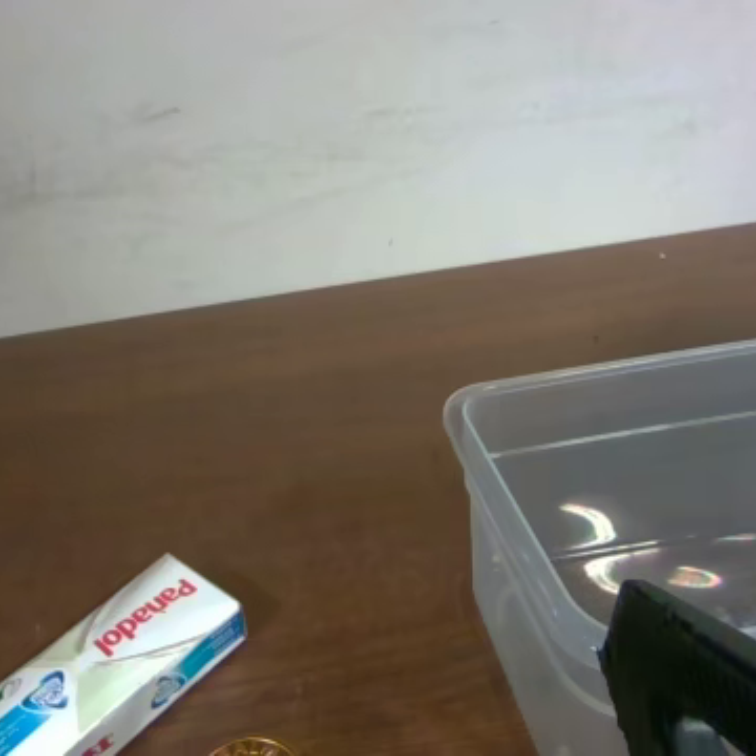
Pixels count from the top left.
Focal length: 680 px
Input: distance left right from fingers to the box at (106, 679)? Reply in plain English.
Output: 6.7 cm left to line up with the box at (106, 679).
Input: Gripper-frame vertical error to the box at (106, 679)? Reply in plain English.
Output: You need 14.1 cm down.
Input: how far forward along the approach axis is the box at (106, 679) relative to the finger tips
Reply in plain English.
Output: 10.9 cm along the approach axis.
